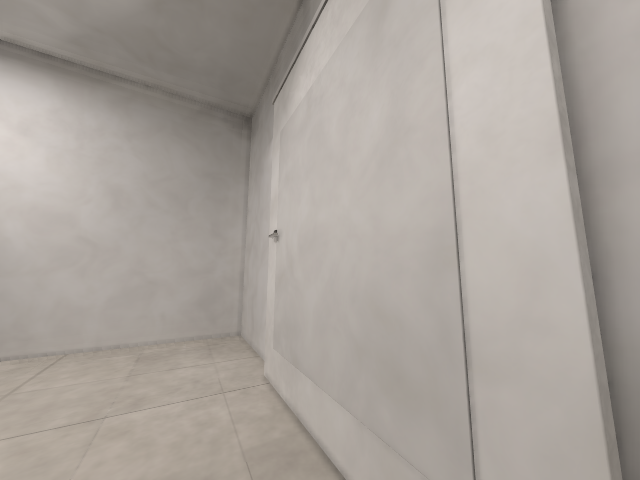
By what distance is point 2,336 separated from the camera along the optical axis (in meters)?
2.131

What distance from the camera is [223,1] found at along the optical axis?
2.007 meters

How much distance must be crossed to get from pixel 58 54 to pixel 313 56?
295.8 cm

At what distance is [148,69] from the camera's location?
2682mm

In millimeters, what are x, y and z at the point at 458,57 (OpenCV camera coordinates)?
(367, -483, 642)

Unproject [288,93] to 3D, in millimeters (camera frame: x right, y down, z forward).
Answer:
(-241, -1121, 1855)

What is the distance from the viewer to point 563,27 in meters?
0.529

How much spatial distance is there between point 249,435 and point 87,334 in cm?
231.0

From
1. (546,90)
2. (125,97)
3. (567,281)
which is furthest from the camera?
(125,97)

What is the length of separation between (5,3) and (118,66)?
0.759 metres

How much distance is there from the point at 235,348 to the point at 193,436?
1.416 meters

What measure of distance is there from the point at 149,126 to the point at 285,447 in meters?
3.435

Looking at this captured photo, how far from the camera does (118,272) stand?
256.7 centimetres

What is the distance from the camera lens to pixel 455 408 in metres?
0.573

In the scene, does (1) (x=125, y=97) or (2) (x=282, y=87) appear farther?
(1) (x=125, y=97)

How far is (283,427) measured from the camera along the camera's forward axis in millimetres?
1229

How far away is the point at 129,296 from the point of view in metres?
2.587

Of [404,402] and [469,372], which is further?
[404,402]

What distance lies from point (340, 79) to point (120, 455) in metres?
1.939

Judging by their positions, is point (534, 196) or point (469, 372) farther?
point (469, 372)

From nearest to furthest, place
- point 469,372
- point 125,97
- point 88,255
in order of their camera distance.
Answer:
point 469,372, point 88,255, point 125,97

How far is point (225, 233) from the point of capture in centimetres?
313.5

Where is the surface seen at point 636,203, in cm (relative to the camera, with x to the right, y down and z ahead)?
(55.4, -6.4, 42.5)
